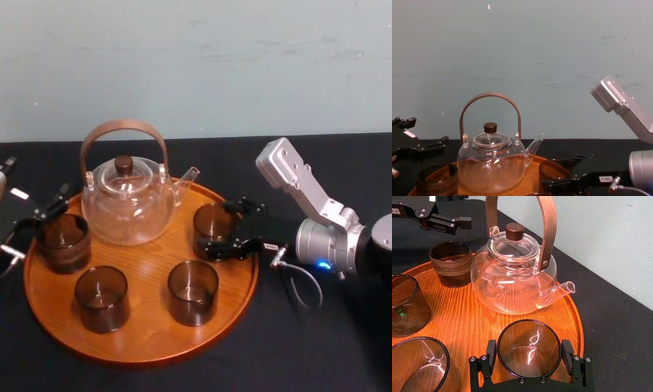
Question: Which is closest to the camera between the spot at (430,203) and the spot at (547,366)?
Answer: The spot at (547,366)

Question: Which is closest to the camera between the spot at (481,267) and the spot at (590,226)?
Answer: The spot at (481,267)

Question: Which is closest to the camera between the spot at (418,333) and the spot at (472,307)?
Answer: The spot at (418,333)

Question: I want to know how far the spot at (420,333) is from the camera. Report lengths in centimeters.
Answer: 22.9 cm

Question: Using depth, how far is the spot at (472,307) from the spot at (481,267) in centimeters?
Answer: 7.3 cm

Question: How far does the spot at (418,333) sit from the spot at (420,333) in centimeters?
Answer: 0.4 cm

